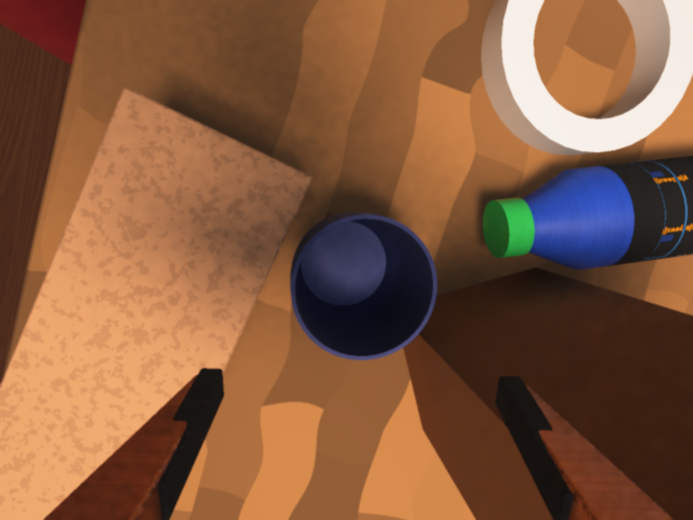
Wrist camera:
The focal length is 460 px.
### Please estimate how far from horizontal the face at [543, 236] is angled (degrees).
31

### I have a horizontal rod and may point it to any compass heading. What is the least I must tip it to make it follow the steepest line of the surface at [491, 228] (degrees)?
90

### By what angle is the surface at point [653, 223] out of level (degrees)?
6

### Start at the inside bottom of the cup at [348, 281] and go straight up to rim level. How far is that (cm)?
6.5

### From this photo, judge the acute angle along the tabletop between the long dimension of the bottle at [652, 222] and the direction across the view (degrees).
6

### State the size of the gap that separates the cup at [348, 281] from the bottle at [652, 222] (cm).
4.9

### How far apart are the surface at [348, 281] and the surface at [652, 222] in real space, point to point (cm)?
15.1

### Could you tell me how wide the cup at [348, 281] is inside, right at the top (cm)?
5.7

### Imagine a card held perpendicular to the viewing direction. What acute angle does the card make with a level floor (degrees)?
12

